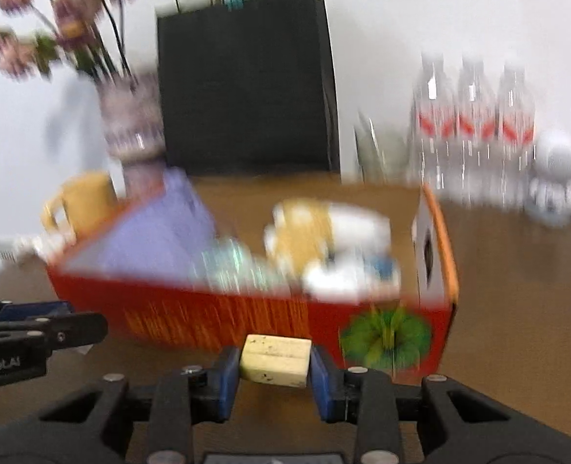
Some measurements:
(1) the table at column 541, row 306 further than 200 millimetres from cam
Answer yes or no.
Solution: yes
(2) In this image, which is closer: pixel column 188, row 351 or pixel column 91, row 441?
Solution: pixel column 91, row 441
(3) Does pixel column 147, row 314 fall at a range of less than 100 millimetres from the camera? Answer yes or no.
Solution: no
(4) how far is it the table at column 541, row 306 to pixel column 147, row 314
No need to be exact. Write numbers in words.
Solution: three hundred forty-nine millimetres
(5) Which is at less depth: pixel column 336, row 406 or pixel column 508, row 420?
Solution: pixel column 508, row 420
